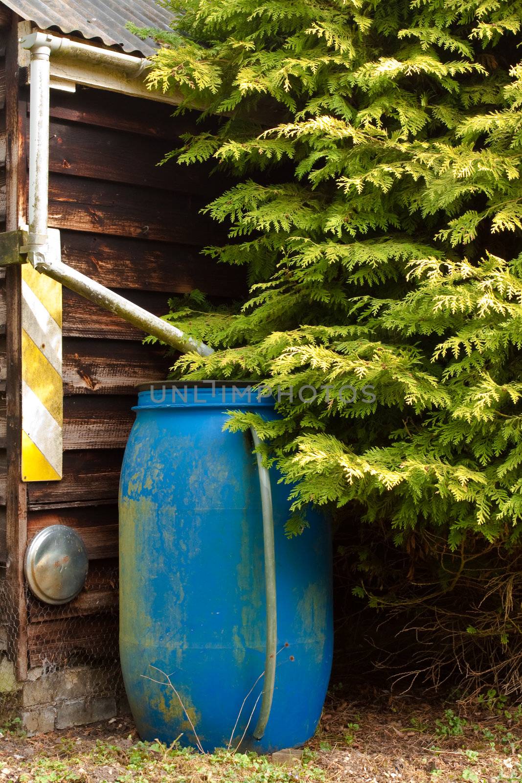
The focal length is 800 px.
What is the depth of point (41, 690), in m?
3.416
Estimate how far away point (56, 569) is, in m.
3.422
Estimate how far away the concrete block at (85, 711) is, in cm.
354.1
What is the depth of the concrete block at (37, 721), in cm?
338.9
